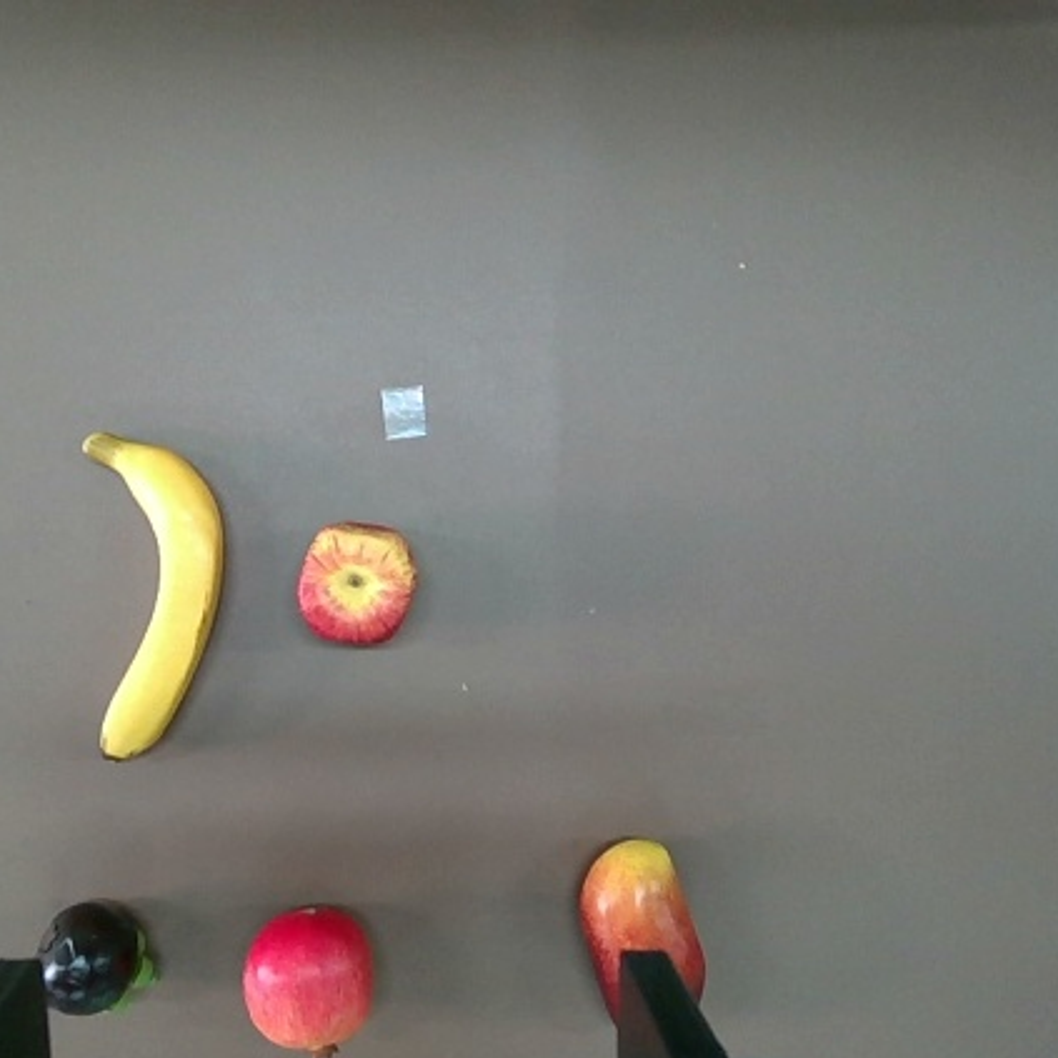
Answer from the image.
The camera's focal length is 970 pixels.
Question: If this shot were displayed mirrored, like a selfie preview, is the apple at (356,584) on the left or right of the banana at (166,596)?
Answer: left

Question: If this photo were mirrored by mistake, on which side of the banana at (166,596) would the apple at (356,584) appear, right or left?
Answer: left

